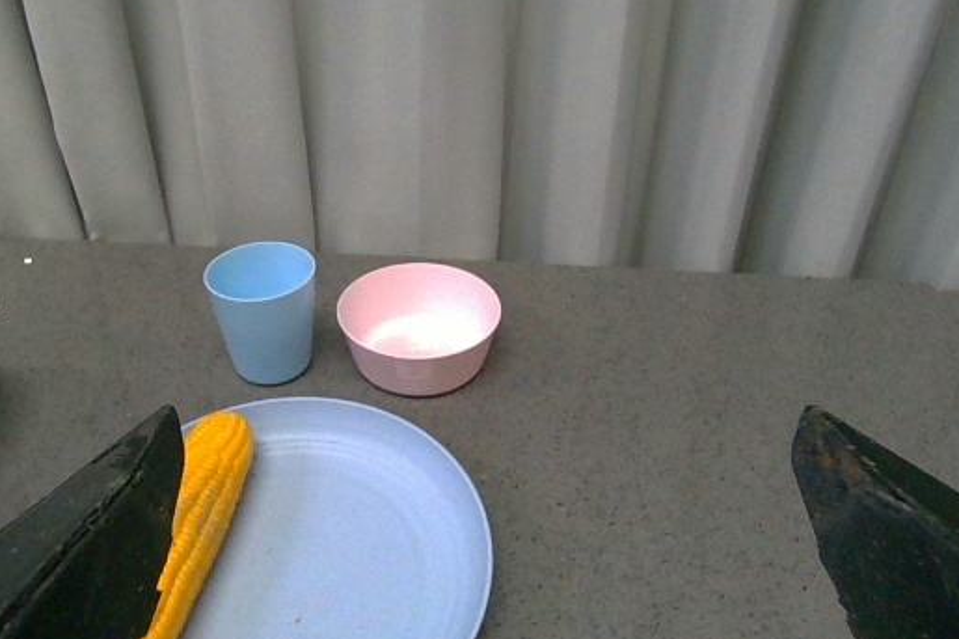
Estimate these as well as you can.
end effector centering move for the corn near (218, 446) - left: 5 in and down: 9 in
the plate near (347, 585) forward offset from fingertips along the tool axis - 7 in
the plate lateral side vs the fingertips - left
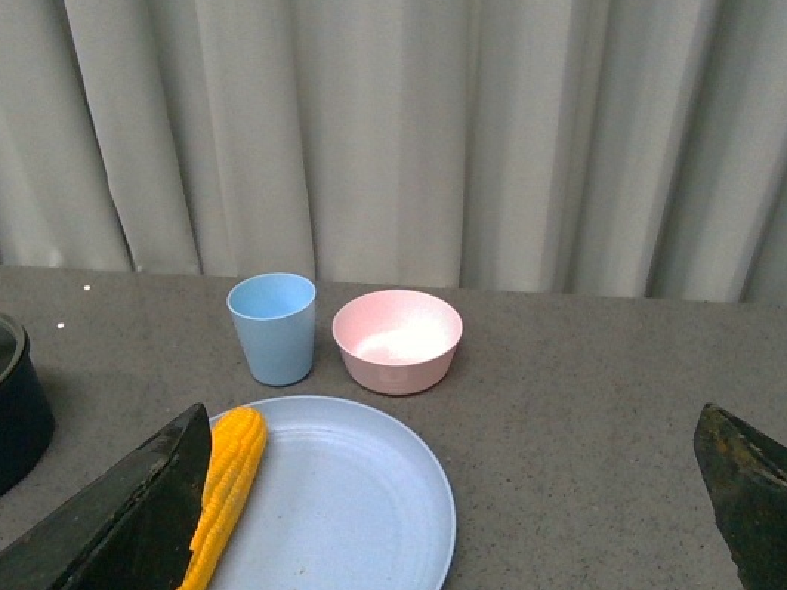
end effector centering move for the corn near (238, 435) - left: 5 in and down: 9 in
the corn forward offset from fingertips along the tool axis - 9 in
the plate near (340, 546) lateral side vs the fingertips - left
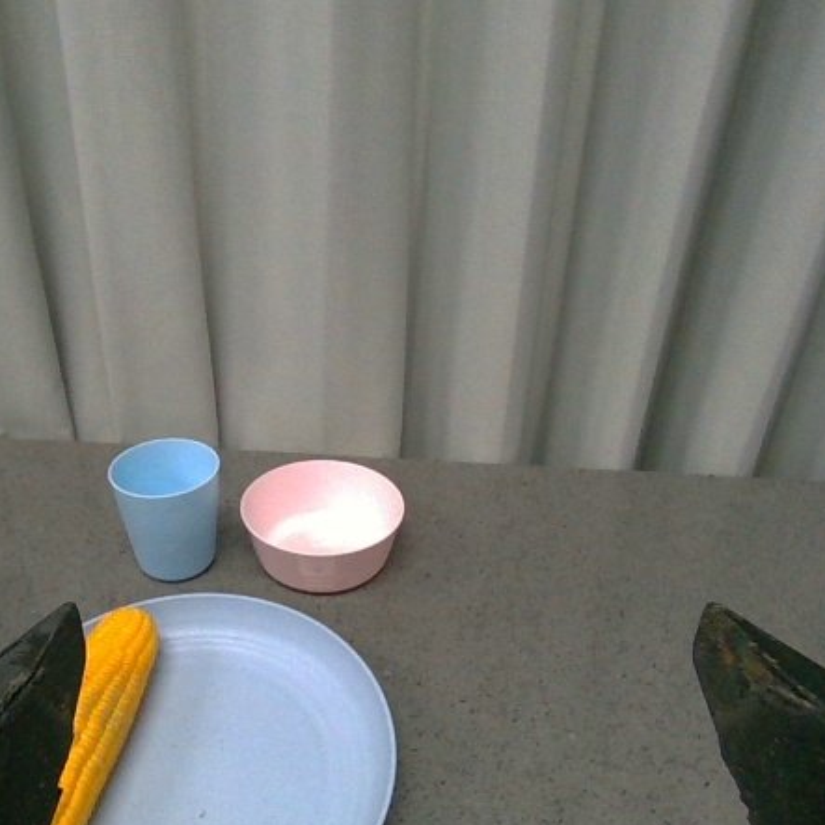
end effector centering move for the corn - left: 5 in and down: 9 in
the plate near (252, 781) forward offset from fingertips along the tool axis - 7 in
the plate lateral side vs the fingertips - left
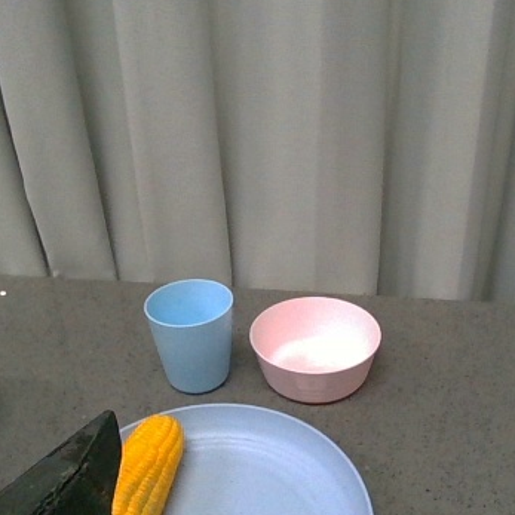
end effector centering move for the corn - left: 5 in and down: 9 in
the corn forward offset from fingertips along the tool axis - 9 in
